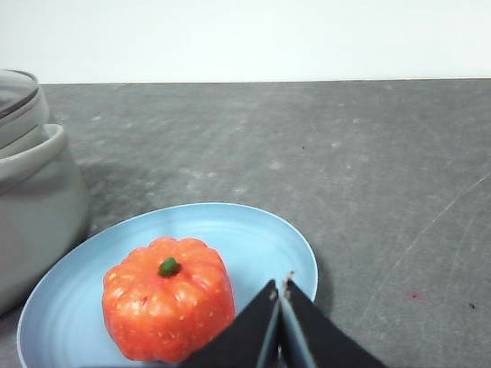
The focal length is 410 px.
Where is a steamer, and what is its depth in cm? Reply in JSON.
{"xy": [24, 213], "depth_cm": 28.0}
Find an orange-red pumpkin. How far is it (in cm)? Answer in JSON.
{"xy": [167, 298], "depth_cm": 23.0}
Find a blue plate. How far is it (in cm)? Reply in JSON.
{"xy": [247, 240], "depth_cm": 34.8}
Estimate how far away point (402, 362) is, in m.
0.247
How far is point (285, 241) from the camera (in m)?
0.329
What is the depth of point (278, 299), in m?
0.111
